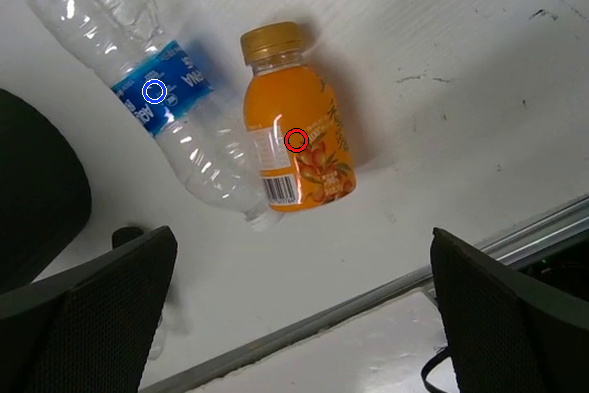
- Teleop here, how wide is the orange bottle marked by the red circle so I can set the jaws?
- 60 millimeters or so.
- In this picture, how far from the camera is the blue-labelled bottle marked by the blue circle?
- 280 millimeters.
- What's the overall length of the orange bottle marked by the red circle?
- Estimated 116 millimeters.
